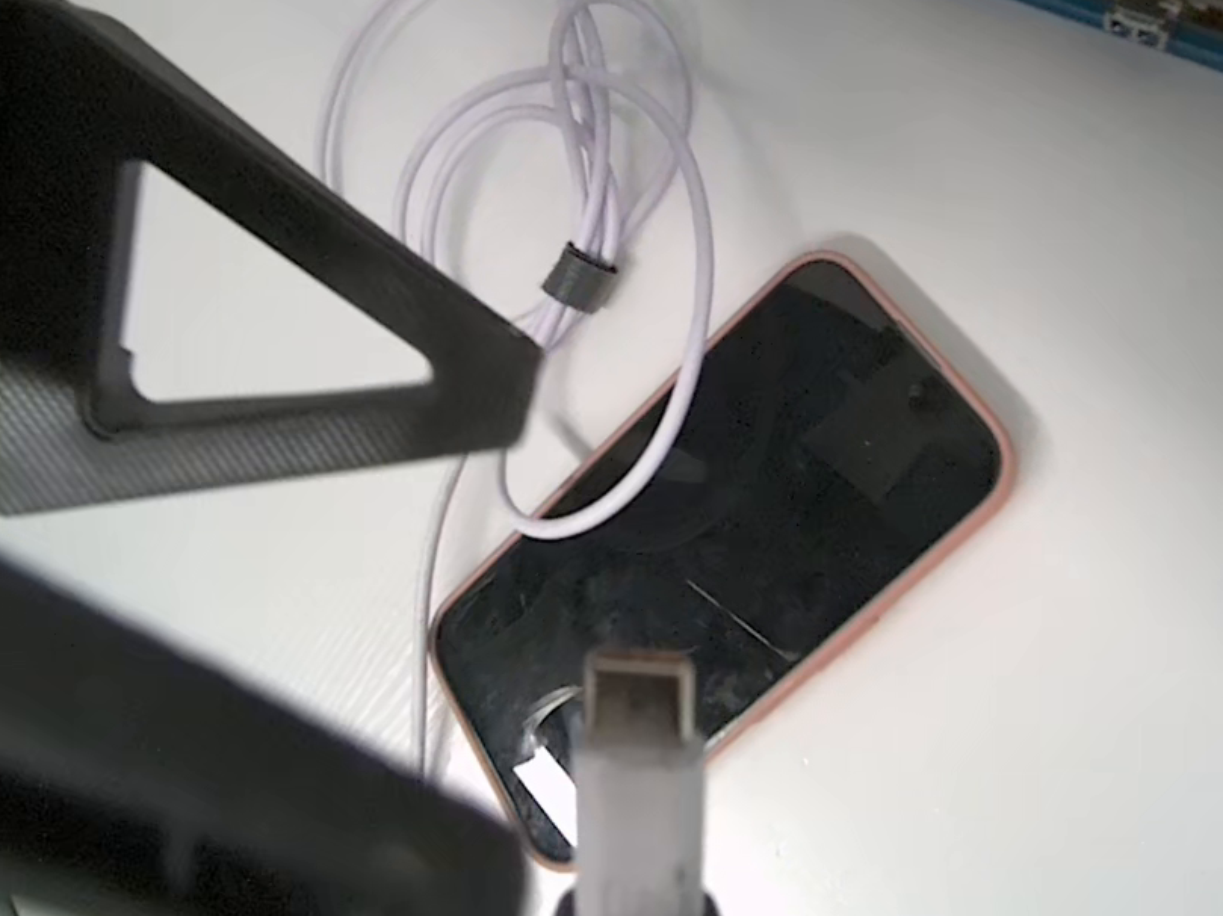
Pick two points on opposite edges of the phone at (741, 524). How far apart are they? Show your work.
Physical size ~ 14.9 cm
Opposite edges: (483, 761), (932, 349)
Apparent size = sqrt((932 - 483)**2 + (761 - 349)**2) = 609 px
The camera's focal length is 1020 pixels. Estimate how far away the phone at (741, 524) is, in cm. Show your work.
Depth = focal length * physical size / apparent size = 1020 * 14.9 / 609 = 25.0 cm
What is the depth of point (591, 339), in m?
0.287
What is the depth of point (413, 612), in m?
0.293
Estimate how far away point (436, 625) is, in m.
0.279
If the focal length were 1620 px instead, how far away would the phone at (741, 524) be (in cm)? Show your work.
Depth = focal length * physical size / apparent size = 1620 * 14.9 / 609 = 39.6 cm
